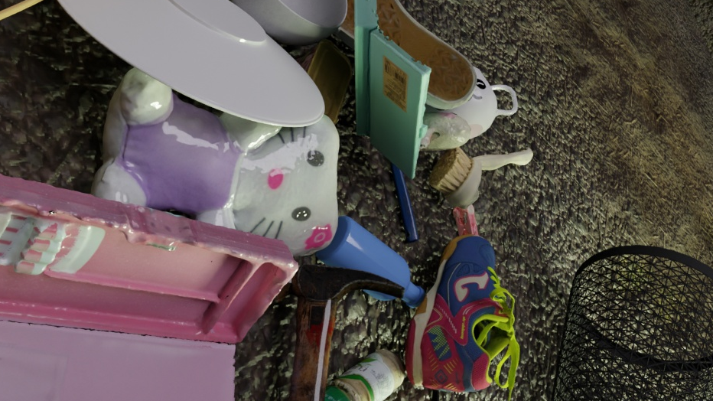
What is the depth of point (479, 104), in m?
0.832
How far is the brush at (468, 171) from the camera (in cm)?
91.2
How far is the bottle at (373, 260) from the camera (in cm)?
67.4
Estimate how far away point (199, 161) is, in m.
0.509
